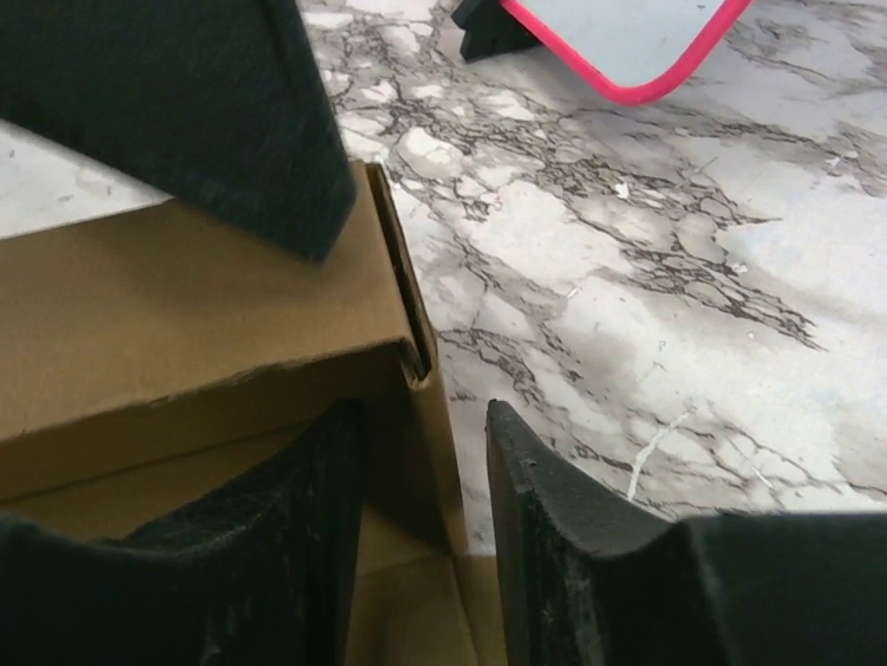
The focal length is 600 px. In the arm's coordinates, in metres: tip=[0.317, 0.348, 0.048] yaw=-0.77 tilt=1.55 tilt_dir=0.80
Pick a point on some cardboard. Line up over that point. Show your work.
Cardboard: pixel (101, 357)
Where the gripper would land: (424, 412)
Offset right in the picture ≈ -0.042 m
Offset up in the picture ≈ -0.026 m, after correcting for the viewing angle (in raw pixels, the point is above the landing spot)
Picture right, in the arm's axes = (cos(yaw), sin(yaw)) = (cos(-0.77), sin(-0.77)) = (0.718, -0.696)
Picture up, in the arm's axes = (-sin(yaw), cos(yaw)) = (0.696, 0.718)
Move = offset right · picture right + offset up · picture up = -0.042 · (0.718, -0.696) + (-0.026) · (0.696, 0.718) = (-0.048, 0.011) m
Goal = tip + move = (0.317, 0.348) + (-0.048, 0.011) = (0.269, 0.359) m
Distance to move = √((-0.048)² + 0.011²) = 0.049 m
Lined up already (within 0.02 m)? 0.049 ≥ 0.02, so no
